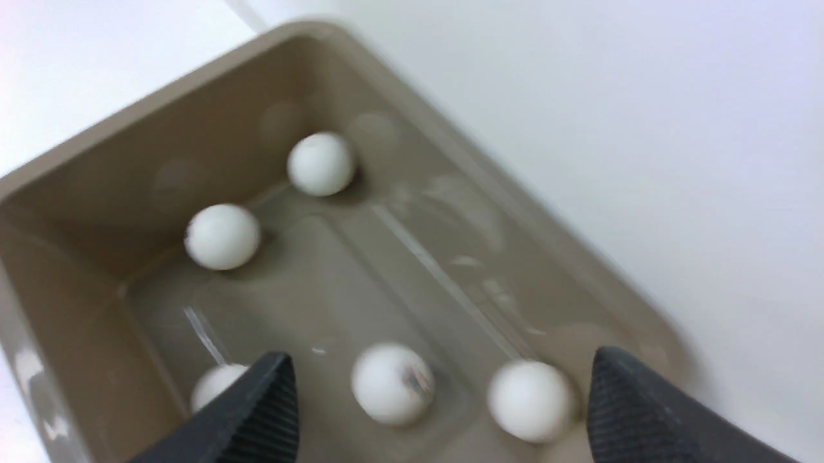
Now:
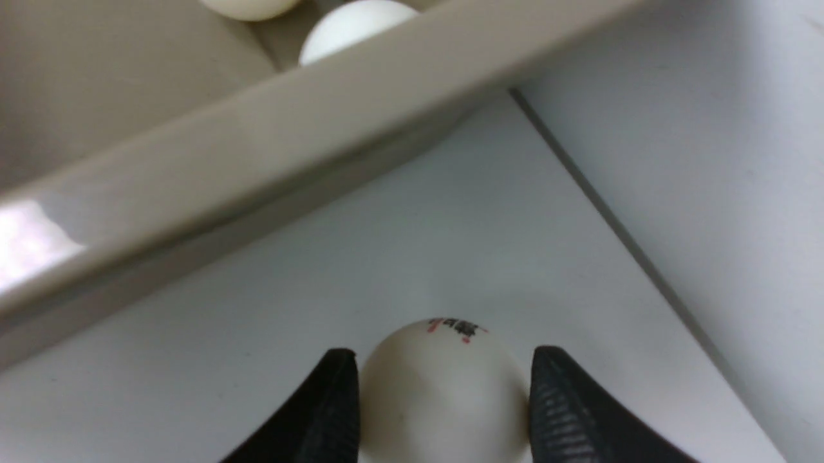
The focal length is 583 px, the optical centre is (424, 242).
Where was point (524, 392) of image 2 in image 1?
on the gripper
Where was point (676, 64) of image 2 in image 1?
[687, 392]
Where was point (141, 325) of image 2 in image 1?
out of view
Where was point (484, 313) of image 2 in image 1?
out of view
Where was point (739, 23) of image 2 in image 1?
[711, 388]
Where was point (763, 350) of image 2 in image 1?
out of view
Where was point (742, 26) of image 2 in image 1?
[713, 390]
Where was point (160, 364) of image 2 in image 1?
out of view
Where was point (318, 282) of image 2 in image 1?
out of view
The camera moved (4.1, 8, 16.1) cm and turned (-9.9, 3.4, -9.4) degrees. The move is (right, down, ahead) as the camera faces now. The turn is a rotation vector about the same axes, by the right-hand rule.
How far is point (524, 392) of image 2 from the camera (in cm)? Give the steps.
Match in image 1: it moves with the camera, so can't triangulate
Depth by eye ≈ 11.9 cm
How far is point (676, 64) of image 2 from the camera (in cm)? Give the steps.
Match in image 1: (687, 392)
Lens distortion: small
Without the rotation = (687, 392) rotated by (9.9, -3.4, 9.4) degrees = (620, 322)
Shift in y = 322 − 64 = 258 px
Pixels from centre = 322 − 242 = 80 px
Depth = (focal length × move down − pixels from centre × move ahead) / shift = (583 × 8 − 80 × 16.1) / 258 = (4664 − 1288) / 258 = 3376 / 258 = 13.1 cm
